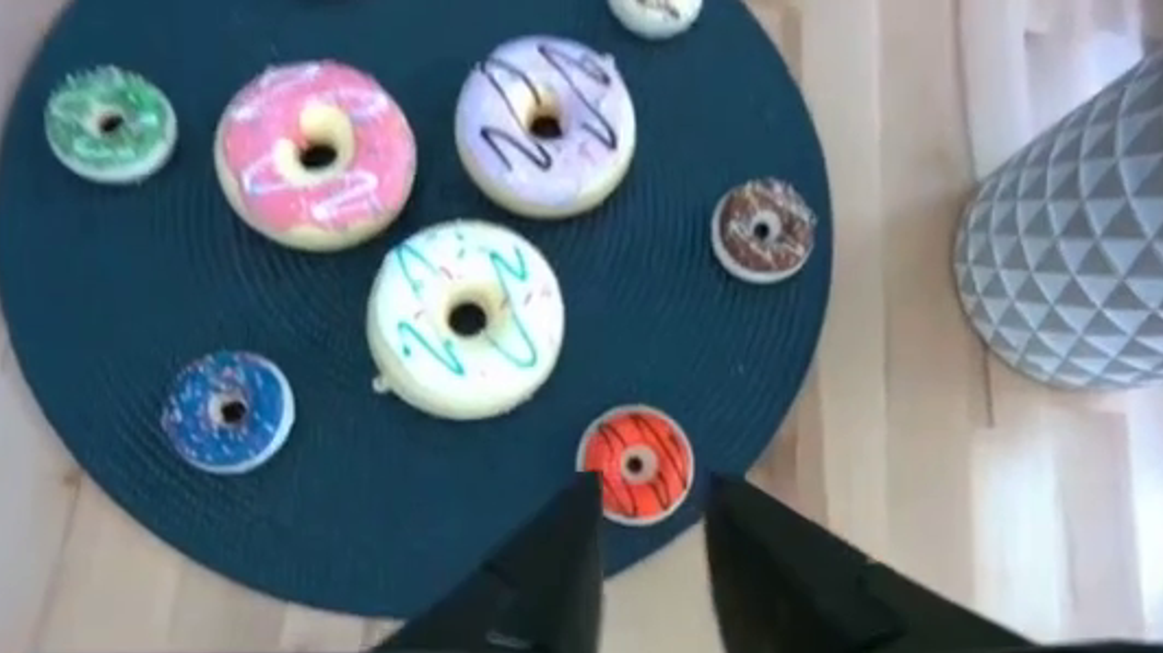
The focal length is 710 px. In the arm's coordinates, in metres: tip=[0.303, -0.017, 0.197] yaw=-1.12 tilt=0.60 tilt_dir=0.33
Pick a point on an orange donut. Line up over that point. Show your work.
Orange donut: at (635, 446)
Where the gripper would land: (581, 540)
Error right in the image ~ 0.021 m
Error up in the image ~ 0.039 m
Image right, in the arm's axes = (cos(yaw), sin(yaw)) = (cos(-1.12), sin(-1.12)) = (0.436, -0.900)
Image up, in the arm's axes = (-sin(yaw), cos(yaw)) = (0.900, 0.436)
Move = error right * image right + error up * image up = 0.021 * (0.436, -0.900) + 0.039 * (0.900, 0.436) = (0.044, -0.002) m
New position = tip + move = (0.303, -0.017) + (0.044, -0.002) = (0.347, -0.019) m
Distance to move = sqrt(0.044**2 + (-0.002)**2) = 0.044 m
Already lined up (within 0.02 m)? 0.044 >= 0.02, so no
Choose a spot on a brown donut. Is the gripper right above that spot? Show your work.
Brown donut: at (766, 219)
Where the gripper would land: (581, 540)
Error right in the image ~ 0.084 m
Error up in the image ~ 0.147 m
Image right, in the arm's axes = (cos(yaw), sin(yaw)) = (cos(-1.12), sin(-1.12)) = (0.436, -0.900)
Image up, in the arm's axes = (-sin(yaw), cos(yaw)) = (0.900, 0.436)
Move = error right * image right + error up * image up = 0.084 * (0.436, -0.900) + 0.147 * (0.900, 0.436) = (0.169, -0.012) m
New position = tip + move = (0.303, -0.017) + (0.169, -0.012) = (0.472, -0.029) m
Distance to move = sqrt(0.169**2 + (-0.012)**2) = 0.169 m
Lined up (within 0.02 m)? 0.169 >= 0.02, so no
